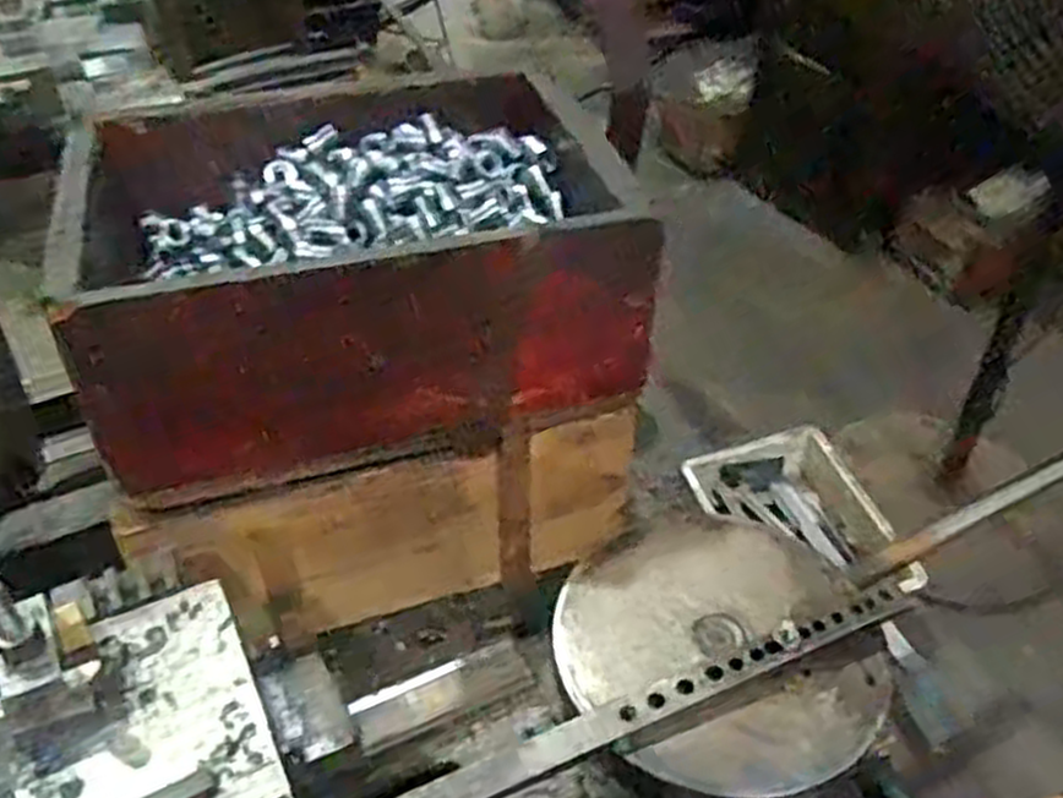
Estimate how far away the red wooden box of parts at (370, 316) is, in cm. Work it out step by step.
Edge pixels: (54, 336), (660, 222)
Actual size ≈ 42.4 cm
Size in pixels = √((660 - 54)² + (336 - 222)²) = 617 px
Focal length ≈ 970 px
Distance = focal length × actual size / size in pixels = 970 × 42.4 / 617 = 66.7 cm
